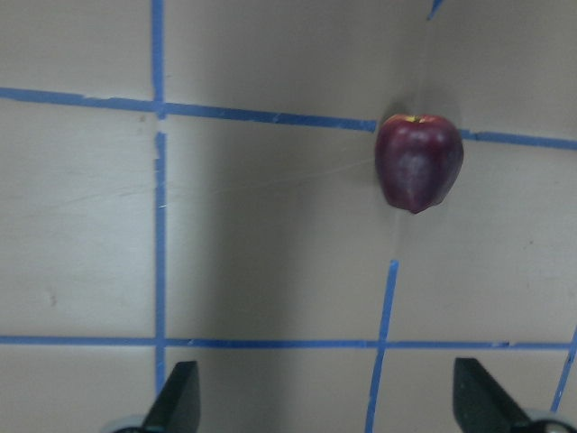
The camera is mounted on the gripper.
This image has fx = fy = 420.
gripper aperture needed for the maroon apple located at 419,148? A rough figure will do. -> The width across the maroon apple located at 419,148 works out to 7 centimeters.
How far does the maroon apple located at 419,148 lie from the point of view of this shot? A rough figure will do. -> The depth of the maroon apple located at 419,148 is 35 centimeters.
